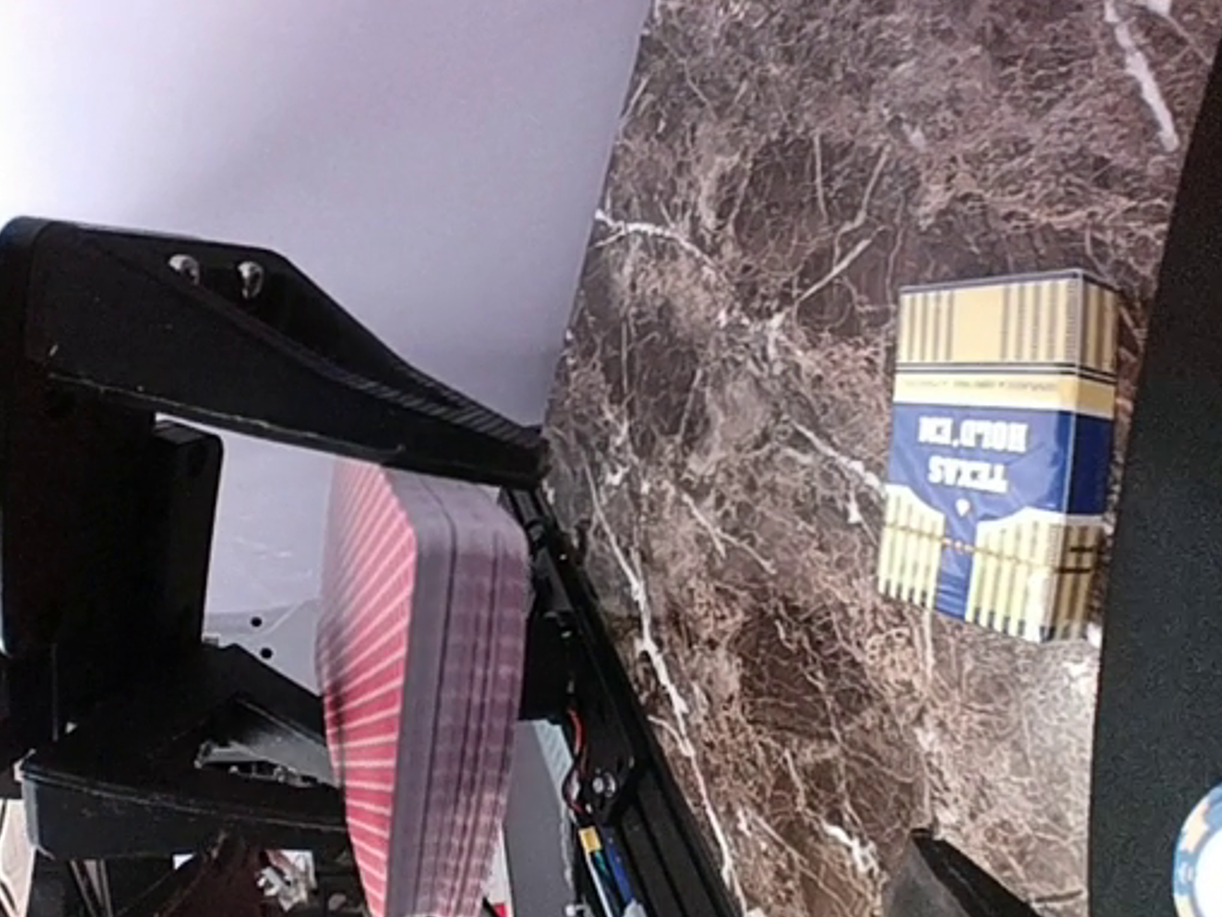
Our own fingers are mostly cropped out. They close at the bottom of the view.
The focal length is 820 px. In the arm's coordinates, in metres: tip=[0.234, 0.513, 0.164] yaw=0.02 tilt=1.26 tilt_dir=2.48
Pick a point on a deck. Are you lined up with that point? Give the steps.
Deck: pixel (430, 697)
Where the gripper would land, going straight down: (1171, 750)
Offset right in the picture ≈ -0.003 m
Offset up in the picture ≈ 0.026 m
Picture right, in the arm's axes = (cos(yaw), sin(yaw)) = (cos(0.02), sin(0.02)) = (1.000, 0.020)
Picture up, in the arm's axes = (-sin(yaw), cos(yaw)) = (-0.020, 1.000)
Move = offset right * picture right + offset up * picture up = -0.003 * (1.000, 0.020) + 0.026 * (-0.020, 1.000) = (-0.004, 0.026) m
Target = tip + move = (0.234, 0.513) + (-0.004, 0.026) = (0.230, 0.539) m
Length of the move = sqrt((-0.004)^2 + 0.026^2) = 0.026 m
Lined up (within 0.02 m)? 0.026 >= 0.02, so no
